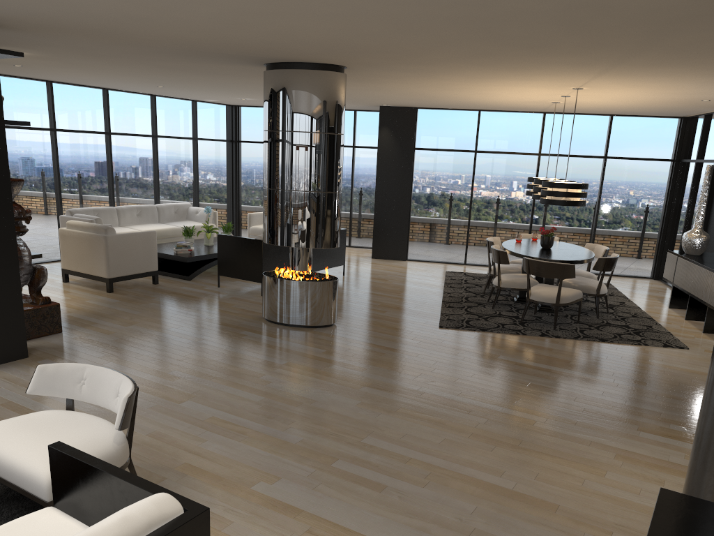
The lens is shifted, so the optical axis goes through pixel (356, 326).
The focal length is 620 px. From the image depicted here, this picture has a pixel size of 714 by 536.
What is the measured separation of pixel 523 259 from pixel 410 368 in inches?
99.0

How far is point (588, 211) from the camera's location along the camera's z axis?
35.7ft

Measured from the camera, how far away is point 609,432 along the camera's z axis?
4540mm

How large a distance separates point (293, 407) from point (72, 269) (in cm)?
509

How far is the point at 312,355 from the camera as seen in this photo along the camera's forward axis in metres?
5.93

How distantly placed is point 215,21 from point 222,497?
3248 millimetres

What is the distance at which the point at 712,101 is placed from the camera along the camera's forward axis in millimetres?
7779

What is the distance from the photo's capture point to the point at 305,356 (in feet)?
19.4

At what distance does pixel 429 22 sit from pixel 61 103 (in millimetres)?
7621

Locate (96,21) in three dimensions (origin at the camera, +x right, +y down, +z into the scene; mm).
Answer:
(-1922, -2254, 4542)

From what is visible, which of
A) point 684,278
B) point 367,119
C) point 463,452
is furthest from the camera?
point 367,119

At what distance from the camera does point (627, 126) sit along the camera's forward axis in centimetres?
1041

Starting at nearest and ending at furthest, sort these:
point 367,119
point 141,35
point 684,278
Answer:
point 141,35
point 684,278
point 367,119

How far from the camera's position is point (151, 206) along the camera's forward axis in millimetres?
10939

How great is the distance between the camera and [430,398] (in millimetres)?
5009

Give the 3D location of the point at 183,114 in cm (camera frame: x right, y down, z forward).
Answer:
(-327, -401, 1161)

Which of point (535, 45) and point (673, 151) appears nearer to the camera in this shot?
point (535, 45)

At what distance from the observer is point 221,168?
12690mm

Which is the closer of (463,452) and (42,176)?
(463,452)

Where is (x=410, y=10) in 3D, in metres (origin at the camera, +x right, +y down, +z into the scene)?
(0.32, -1.92, 3.74)

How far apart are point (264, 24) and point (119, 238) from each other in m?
4.47

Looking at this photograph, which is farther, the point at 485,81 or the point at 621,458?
the point at 485,81

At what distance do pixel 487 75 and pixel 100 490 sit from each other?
575cm
